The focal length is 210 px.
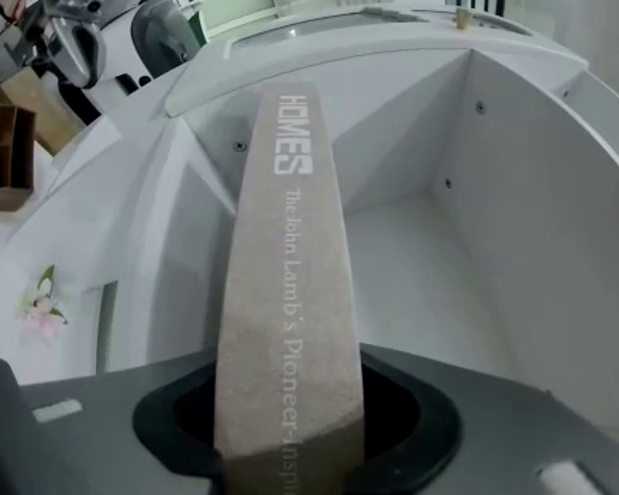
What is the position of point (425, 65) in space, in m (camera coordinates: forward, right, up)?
(0.156, 0.119, 0.178)

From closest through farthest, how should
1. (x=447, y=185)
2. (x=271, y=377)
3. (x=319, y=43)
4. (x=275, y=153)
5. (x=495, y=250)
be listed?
(x=271, y=377), (x=275, y=153), (x=319, y=43), (x=495, y=250), (x=447, y=185)

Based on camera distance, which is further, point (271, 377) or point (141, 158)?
point (141, 158)

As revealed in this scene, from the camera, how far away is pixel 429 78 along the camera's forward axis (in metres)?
0.17

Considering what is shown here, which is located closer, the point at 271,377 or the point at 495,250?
the point at 271,377

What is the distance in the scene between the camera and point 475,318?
0.27 m

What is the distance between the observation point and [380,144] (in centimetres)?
23.8

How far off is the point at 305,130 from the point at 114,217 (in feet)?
0.96

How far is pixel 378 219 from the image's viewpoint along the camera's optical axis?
1.171ft

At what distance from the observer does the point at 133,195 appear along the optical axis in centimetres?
20.8

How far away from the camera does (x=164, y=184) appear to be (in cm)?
12.3

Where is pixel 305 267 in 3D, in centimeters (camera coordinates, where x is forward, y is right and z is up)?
(8.4, -0.2, -0.8)

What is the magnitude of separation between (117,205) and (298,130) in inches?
10.34

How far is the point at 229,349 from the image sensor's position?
2.63 inches

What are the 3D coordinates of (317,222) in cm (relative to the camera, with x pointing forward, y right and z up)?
(9.5, 0.4, 1.1)

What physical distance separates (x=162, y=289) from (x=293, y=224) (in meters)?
0.08

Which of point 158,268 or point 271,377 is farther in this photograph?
point 158,268

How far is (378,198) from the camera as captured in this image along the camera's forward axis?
0.34 meters

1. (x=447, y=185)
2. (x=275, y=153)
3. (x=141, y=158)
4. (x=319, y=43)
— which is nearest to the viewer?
(x=275, y=153)

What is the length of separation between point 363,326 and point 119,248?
416mm

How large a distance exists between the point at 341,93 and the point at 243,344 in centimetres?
21.6

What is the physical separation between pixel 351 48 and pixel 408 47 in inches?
2.24

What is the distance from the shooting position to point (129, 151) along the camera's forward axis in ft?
0.55
